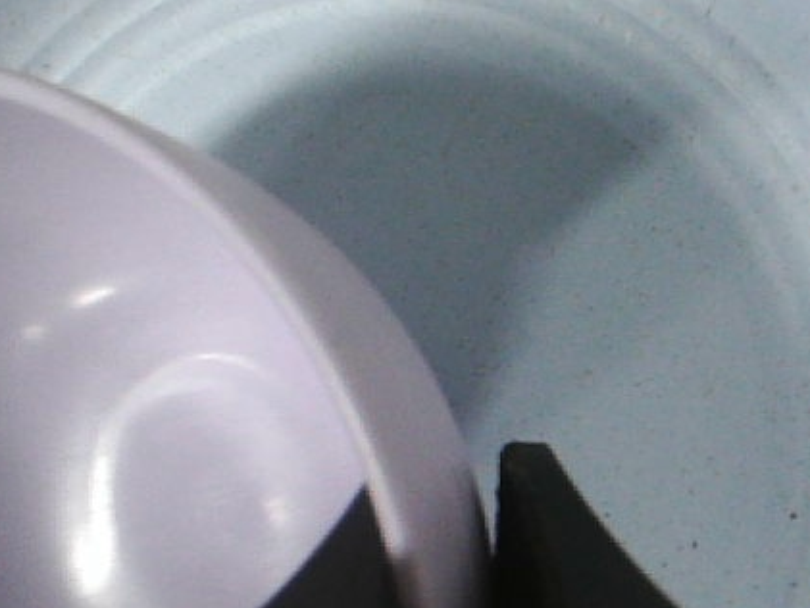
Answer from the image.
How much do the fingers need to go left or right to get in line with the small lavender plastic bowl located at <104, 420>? left by 6.3 cm
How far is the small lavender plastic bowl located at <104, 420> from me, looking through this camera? 16.6 cm
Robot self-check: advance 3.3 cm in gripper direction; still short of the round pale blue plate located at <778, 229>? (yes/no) yes
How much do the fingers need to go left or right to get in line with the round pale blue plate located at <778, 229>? right by 5.3 cm
